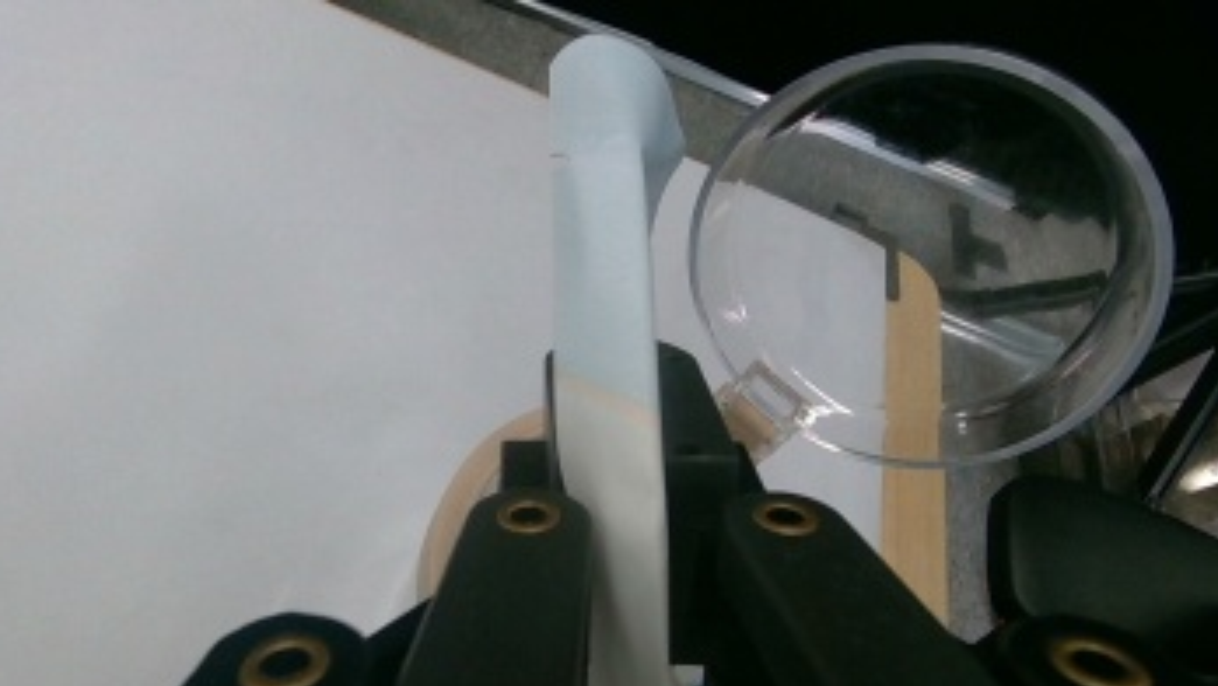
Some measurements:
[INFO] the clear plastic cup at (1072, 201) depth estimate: 13cm
